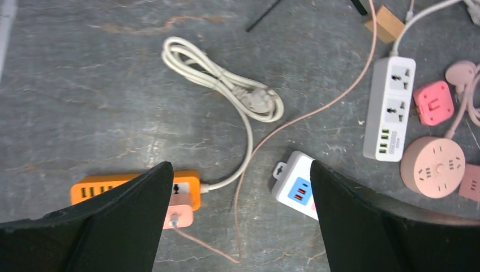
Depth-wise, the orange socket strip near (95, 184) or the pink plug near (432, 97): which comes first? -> The orange socket strip.
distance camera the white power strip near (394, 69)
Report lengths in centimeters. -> 36.2 centimetres.
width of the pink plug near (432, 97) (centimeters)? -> 6.2 centimetres.
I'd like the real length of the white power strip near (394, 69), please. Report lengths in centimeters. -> 15.6 centimetres.
